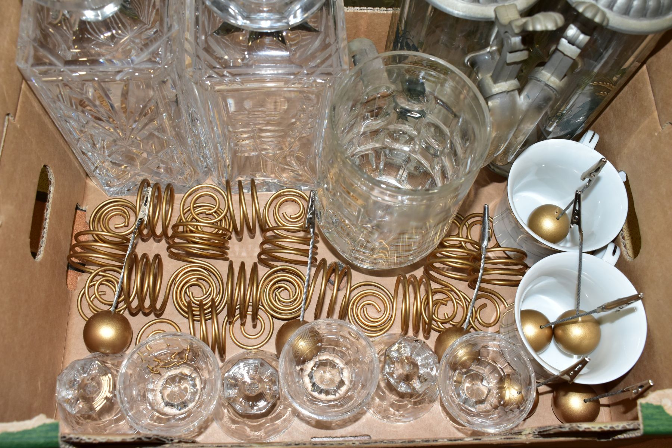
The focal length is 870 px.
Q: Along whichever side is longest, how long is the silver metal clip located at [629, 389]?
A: It's about 4.2 cm long.
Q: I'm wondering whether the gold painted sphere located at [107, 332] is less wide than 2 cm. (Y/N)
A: N
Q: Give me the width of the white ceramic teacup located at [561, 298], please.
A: 8.6 cm wide.
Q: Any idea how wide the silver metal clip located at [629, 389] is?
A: Roughly 0.7 cm.
